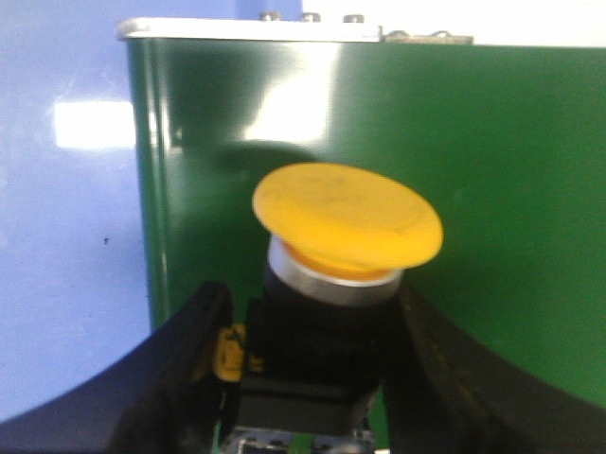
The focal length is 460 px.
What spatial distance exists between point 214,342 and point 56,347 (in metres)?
0.14

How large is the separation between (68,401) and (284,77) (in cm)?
10.6

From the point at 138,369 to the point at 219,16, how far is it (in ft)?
0.51

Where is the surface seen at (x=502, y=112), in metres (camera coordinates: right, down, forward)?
(0.068, -0.032, 0.161)

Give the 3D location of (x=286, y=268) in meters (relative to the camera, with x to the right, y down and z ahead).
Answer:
(-0.004, 0.014, 0.104)

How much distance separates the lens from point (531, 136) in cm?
16.5

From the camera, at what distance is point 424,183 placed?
0.16 meters

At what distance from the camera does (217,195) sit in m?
0.15

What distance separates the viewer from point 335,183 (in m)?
0.12

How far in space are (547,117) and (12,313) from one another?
0.23 meters

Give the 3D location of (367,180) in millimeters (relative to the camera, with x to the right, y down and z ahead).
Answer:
(17, -7, 125)

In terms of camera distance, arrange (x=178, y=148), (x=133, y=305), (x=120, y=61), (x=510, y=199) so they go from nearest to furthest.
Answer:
1. (x=178, y=148)
2. (x=510, y=199)
3. (x=120, y=61)
4. (x=133, y=305)

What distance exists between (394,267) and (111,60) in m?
0.15

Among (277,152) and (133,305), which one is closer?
(277,152)

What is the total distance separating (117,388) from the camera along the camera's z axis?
0.07 m

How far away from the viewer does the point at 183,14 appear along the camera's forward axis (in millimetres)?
192

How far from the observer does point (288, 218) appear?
102mm

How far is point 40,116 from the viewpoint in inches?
7.59

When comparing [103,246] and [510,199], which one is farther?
[103,246]

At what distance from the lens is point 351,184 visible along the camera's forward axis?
0.12 meters

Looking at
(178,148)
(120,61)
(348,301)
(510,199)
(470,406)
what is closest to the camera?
(470,406)

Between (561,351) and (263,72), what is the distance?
0.16m

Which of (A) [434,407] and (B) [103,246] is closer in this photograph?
(A) [434,407]
